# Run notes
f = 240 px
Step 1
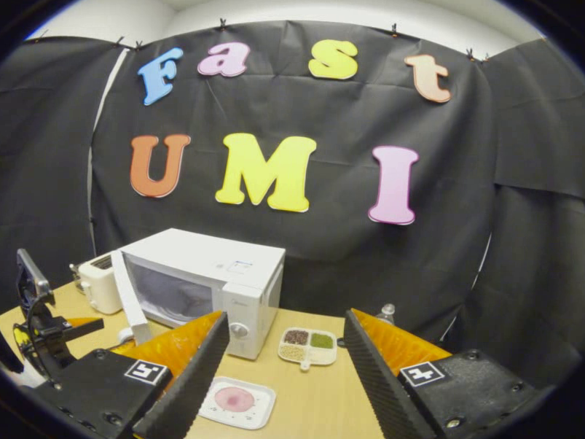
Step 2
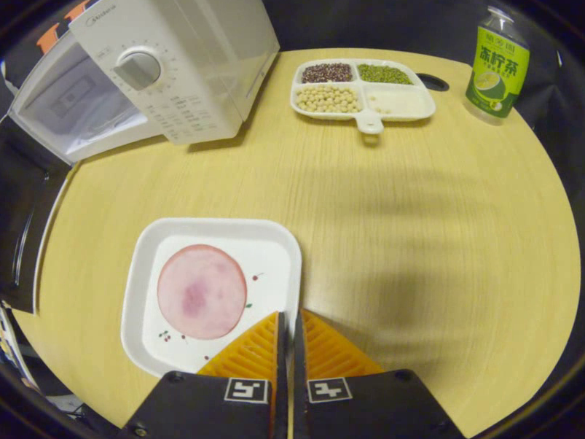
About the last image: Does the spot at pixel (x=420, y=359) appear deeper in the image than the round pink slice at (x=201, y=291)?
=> Nope
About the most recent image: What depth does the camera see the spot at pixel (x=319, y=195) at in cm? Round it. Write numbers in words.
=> Eighteen centimetres
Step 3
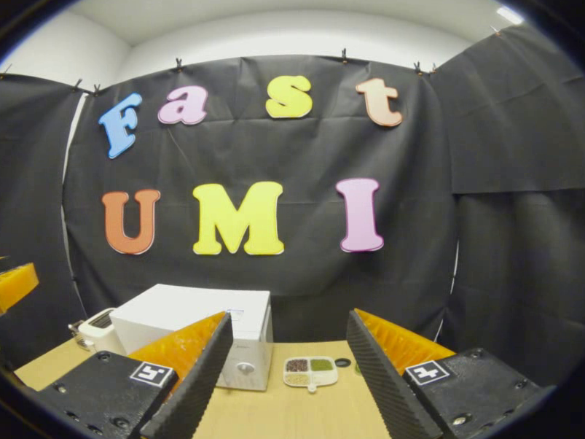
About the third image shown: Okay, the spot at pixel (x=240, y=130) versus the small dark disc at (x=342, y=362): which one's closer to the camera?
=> The small dark disc at (x=342, y=362)
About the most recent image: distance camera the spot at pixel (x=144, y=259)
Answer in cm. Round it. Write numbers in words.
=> Eighty-two centimetres
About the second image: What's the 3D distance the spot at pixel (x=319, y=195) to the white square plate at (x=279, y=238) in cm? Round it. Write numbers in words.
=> Five centimetres
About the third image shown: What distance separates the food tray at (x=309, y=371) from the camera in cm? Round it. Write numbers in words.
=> Fifty-four centimetres
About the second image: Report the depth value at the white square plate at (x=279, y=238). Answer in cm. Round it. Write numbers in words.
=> Sixteen centimetres
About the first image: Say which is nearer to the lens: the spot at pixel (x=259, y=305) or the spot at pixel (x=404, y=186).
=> The spot at pixel (x=259, y=305)
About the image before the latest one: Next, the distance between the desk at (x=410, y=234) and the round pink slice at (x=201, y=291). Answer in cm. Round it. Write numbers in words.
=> Sixteen centimetres
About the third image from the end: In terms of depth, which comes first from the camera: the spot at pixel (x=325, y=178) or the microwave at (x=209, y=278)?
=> The microwave at (x=209, y=278)
